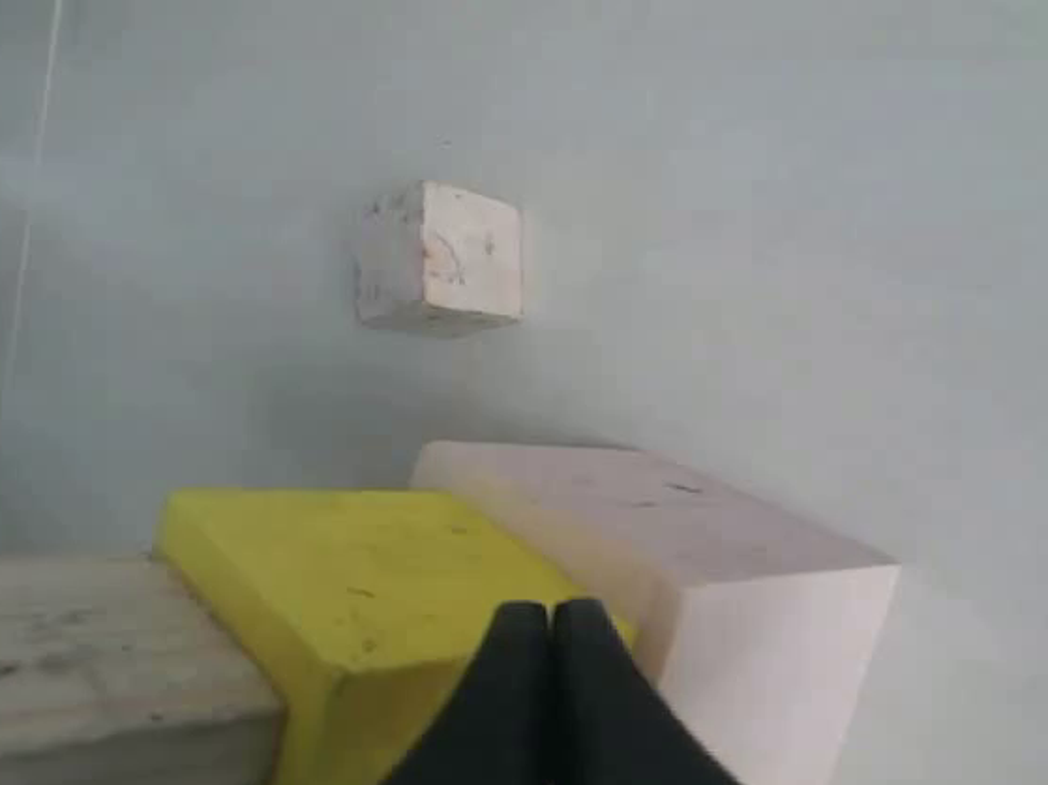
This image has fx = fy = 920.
- true width of the large pale wood cube @ (439, 244): 2.1 inches
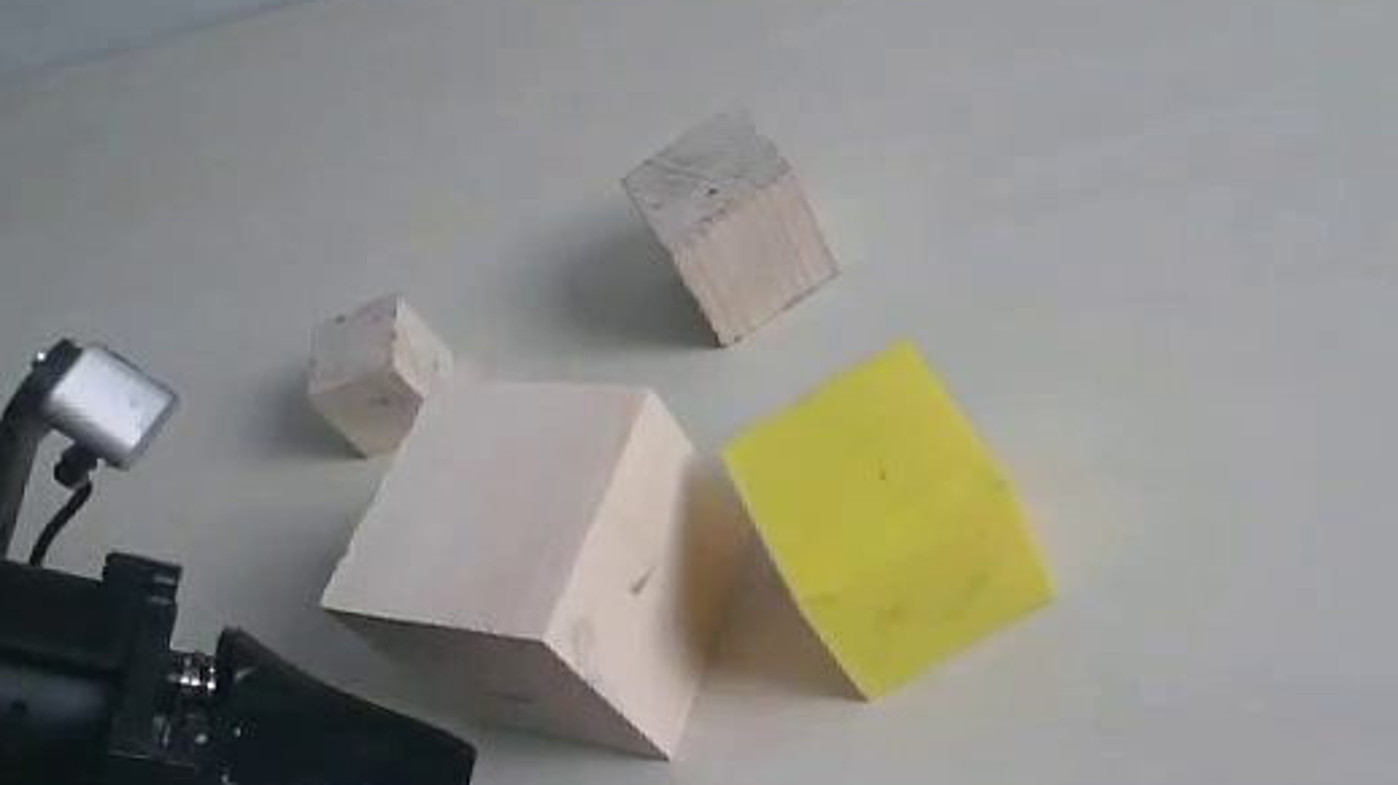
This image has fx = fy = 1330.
- true width of the bright yellow cube @ (883, 508): 2.3 inches
